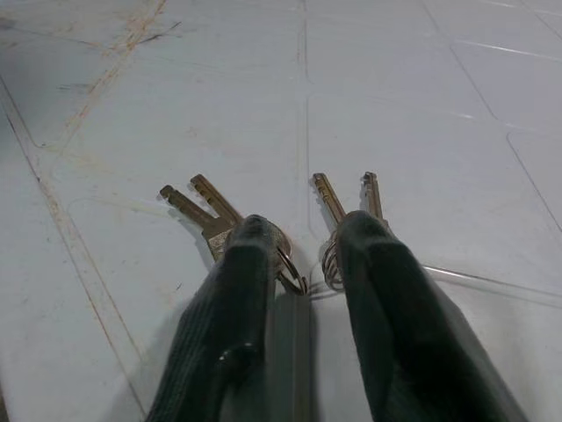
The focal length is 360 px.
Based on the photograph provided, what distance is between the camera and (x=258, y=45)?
0.762 feet

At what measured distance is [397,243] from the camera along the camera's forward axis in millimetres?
78

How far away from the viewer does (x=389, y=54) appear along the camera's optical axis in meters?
0.248

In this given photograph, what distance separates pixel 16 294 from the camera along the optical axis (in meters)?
0.107

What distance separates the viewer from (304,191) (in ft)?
0.491

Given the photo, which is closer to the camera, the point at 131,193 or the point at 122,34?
the point at 131,193

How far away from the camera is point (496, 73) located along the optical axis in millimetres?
252

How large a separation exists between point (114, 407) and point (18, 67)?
17.9 centimetres

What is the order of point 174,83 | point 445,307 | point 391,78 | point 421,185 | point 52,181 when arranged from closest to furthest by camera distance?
point 445,307 → point 52,181 → point 421,185 → point 174,83 → point 391,78

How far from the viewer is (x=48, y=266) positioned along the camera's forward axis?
0.374 feet

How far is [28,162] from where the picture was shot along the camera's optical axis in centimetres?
14.2

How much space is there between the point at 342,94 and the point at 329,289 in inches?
5.00

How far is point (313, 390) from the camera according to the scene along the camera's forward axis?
102 millimetres

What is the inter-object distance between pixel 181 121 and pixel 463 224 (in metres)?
0.134

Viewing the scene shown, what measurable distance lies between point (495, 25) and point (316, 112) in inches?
9.45

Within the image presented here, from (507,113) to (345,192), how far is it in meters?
0.137

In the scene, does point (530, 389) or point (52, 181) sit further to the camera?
point (52, 181)

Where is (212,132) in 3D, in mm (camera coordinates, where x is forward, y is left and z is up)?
(168, 32, 35)

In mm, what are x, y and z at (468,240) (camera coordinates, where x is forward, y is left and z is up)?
(143, -75, -14)

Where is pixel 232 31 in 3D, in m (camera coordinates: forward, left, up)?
(0.241, 0.033, 0.118)

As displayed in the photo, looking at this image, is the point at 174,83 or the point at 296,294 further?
the point at 174,83

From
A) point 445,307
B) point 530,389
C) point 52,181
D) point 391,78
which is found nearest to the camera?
point 445,307

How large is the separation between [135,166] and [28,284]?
0.192ft
